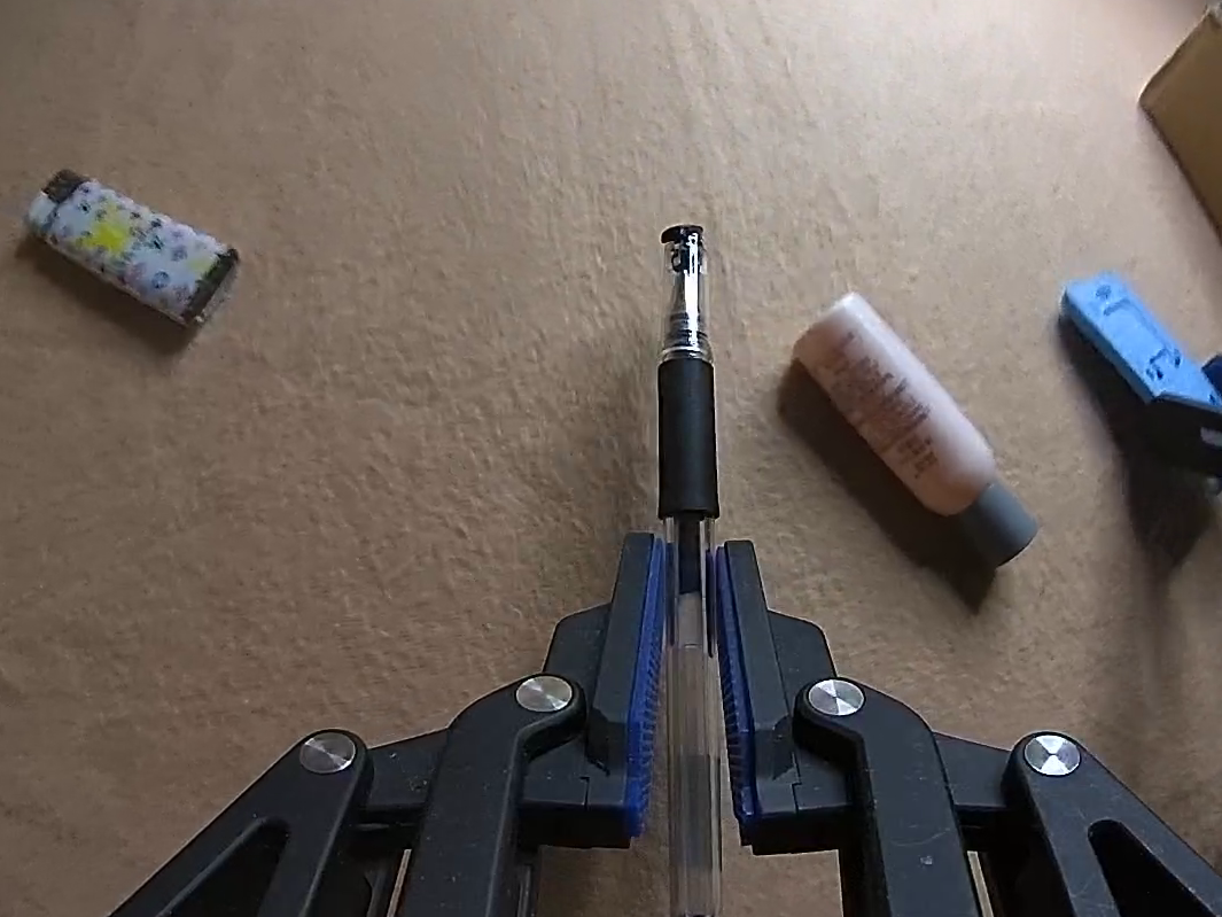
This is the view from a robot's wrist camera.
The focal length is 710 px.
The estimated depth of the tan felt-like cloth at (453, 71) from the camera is 19 centimeters.
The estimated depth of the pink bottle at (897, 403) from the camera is 15 centimeters.
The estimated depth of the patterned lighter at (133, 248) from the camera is 14 centimeters.
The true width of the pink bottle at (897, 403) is 2 centimeters.
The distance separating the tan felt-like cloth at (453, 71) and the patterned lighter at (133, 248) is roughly 11 centimeters.
